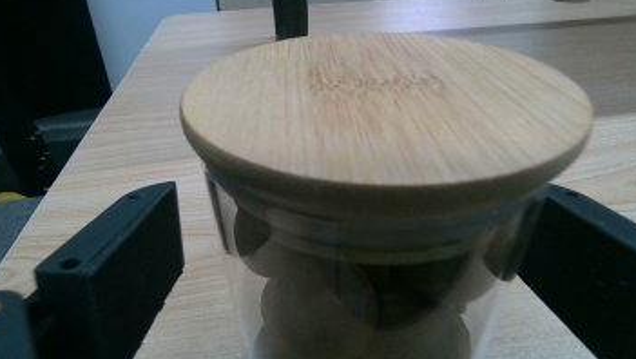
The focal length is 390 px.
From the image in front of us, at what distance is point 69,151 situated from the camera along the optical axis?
1.428 meters

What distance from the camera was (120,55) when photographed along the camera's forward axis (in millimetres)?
1541

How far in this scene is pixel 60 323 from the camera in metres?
0.061

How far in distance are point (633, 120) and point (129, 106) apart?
0.348m

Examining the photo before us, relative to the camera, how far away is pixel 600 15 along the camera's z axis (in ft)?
1.563

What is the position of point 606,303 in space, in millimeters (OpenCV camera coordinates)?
(52, 22, 72)

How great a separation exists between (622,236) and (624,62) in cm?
35.0

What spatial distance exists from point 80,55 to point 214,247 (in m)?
1.484

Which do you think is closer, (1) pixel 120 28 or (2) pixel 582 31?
(2) pixel 582 31

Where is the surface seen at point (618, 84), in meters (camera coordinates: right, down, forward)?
(0.221, -0.070, 0.295)

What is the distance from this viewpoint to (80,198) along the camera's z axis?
0.202 m

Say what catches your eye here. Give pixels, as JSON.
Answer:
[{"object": "round bamboo lid", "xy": [386, 109]}]

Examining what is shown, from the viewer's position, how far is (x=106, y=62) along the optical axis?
5.080 ft

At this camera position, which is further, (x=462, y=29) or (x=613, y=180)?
(x=462, y=29)

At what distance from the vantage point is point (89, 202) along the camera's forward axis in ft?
0.656

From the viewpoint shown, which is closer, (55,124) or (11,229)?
(11,229)

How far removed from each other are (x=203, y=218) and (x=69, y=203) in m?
0.074

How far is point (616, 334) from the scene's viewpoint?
70mm
